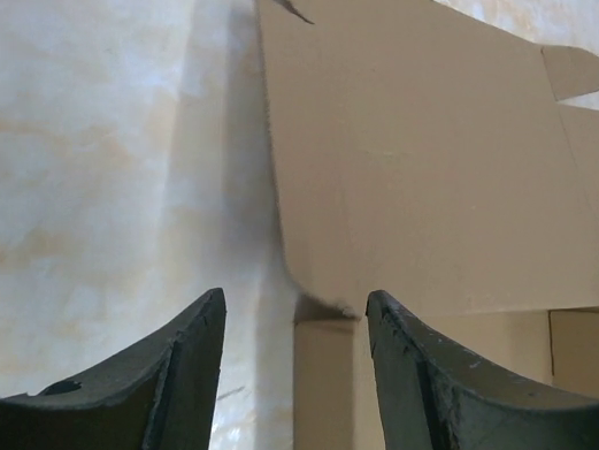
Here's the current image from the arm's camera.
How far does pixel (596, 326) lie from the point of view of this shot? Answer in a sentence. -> Along the camera's viewing axis, pixel (596, 326) is 35 cm out.
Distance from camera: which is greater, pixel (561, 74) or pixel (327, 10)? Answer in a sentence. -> Of pixel (561, 74) and pixel (327, 10), the more remote from the camera is pixel (561, 74).
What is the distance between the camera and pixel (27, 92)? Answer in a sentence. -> The picture puts pixel (27, 92) at a depth of 21 cm.
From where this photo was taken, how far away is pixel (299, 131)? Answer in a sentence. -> Seen from the camera, pixel (299, 131) lies at a depth of 23 cm.
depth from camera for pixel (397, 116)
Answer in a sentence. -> The range from the camera to pixel (397, 116) is 27 cm.
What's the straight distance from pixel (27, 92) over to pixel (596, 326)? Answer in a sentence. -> Measured point to point, pixel (27, 92) and pixel (596, 326) are 42 cm apart.
